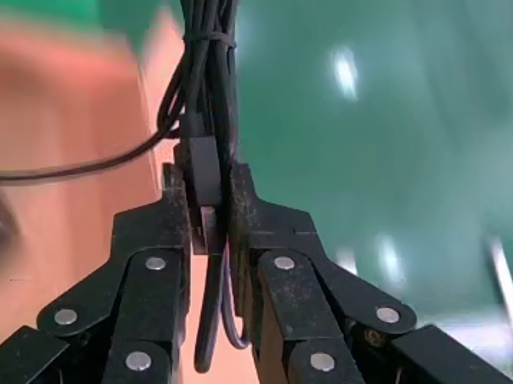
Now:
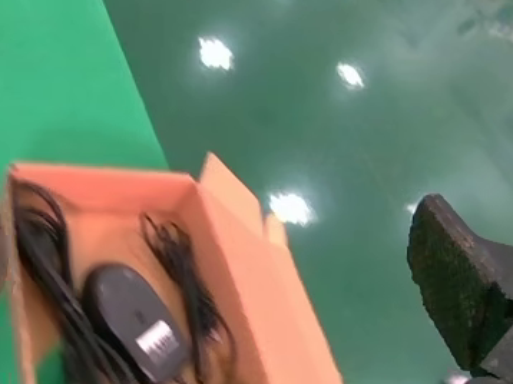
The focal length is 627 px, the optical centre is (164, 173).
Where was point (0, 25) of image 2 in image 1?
out of view
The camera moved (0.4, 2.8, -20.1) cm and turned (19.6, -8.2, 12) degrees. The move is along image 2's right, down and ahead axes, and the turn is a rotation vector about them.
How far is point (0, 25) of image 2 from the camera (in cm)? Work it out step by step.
In image 1: out of view, so can't triangulate
Depth ≈ 72.9 cm
